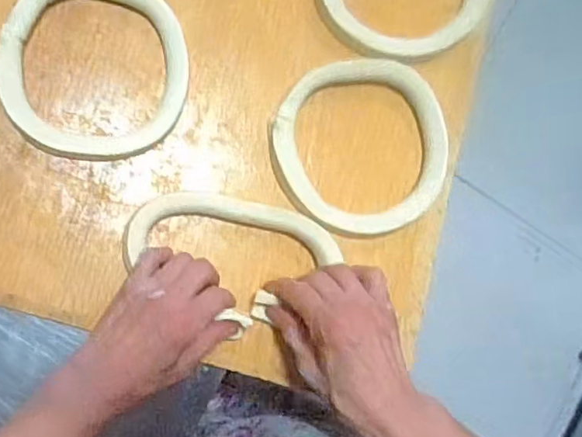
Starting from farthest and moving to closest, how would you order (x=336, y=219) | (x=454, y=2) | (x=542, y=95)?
(x=542, y=95) → (x=454, y=2) → (x=336, y=219)

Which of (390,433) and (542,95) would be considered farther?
(542,95)

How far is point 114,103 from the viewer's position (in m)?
0.446

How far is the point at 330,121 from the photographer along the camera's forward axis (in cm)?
50.3

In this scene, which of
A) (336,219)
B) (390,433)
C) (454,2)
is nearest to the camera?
(390,433)

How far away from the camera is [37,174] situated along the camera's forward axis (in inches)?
16.40

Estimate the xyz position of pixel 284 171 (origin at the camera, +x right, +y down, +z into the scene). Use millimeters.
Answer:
(-9, -41, 473)

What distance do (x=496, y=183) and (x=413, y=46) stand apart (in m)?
1.273

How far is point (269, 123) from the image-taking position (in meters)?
0.478

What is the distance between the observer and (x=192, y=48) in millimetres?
473

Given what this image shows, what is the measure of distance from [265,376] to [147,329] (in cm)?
12.7

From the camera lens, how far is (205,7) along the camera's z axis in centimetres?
48.0

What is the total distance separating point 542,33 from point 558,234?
566 mm

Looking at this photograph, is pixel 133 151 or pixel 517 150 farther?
pixel 517 150

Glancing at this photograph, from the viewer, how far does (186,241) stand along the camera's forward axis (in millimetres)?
452

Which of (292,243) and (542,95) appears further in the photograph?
(542,95)

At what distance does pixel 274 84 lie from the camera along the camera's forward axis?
1.587 feet

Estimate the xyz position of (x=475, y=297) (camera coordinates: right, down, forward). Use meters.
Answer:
(0.521, 0.230, 1.727)

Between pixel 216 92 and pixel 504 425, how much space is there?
148.1cm

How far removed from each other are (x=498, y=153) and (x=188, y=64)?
1.420 metres

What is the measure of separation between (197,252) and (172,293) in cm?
7.2

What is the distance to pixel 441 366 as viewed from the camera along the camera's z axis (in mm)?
1751

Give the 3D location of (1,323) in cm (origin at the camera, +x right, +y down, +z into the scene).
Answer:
(-23.7, 8.6, 40.4)
